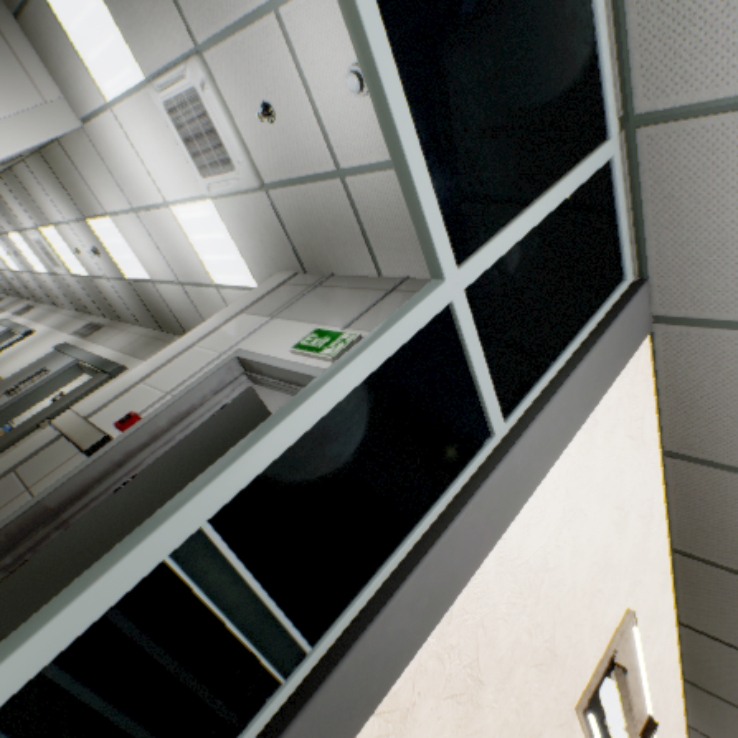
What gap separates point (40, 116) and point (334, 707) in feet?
21.9

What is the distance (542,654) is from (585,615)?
0.46 meters

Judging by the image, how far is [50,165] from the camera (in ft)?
25.7

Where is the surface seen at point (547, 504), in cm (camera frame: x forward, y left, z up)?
(234, -82, -63)

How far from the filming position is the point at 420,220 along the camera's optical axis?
1.66m

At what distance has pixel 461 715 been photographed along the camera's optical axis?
212 cm

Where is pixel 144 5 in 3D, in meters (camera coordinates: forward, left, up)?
(4.18, 1.64, 2.66)

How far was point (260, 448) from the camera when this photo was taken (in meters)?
1.35

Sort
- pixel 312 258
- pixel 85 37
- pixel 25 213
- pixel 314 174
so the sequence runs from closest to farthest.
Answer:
pixel 314 174 → pixel 312 258 → pixel 85 37 → pixel 25 213

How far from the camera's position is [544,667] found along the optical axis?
259 cm

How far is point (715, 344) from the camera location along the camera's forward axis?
2.59m

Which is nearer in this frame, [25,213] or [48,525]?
[48,525]

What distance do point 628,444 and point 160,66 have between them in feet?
14.8

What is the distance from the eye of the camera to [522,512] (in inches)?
86.7

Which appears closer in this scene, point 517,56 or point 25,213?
point 517,56

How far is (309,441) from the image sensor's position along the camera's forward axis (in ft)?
4.89

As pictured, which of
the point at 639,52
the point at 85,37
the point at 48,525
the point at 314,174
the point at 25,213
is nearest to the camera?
the point at 639,52

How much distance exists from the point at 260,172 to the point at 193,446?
7.42ft

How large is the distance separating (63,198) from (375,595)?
8.67 meters

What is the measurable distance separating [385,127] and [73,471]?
288 cm

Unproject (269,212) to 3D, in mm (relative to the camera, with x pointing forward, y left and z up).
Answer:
(4694, 837, 1331)

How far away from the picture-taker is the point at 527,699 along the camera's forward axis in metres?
2.52

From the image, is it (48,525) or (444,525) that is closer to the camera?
(444,525)
